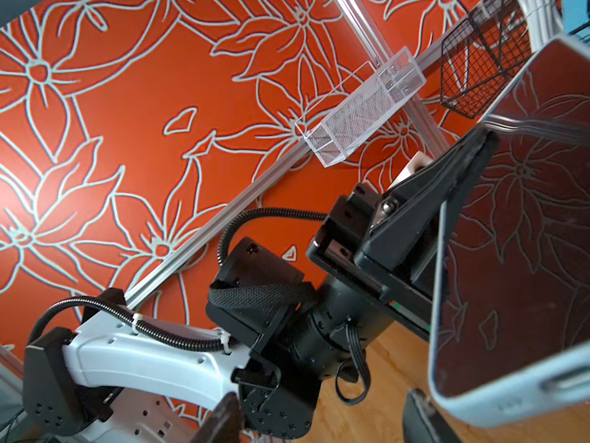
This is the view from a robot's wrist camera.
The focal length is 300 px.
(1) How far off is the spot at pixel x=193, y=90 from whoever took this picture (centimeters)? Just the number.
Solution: 70.1
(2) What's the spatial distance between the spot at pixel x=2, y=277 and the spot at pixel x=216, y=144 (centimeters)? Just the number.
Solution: 47.2
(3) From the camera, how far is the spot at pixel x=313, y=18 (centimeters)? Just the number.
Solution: 75.3
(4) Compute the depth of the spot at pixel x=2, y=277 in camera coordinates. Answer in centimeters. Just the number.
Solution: 63.8
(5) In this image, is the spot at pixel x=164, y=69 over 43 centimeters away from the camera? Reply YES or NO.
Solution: YES
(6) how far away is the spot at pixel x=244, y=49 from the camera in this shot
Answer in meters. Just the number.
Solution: 0.722
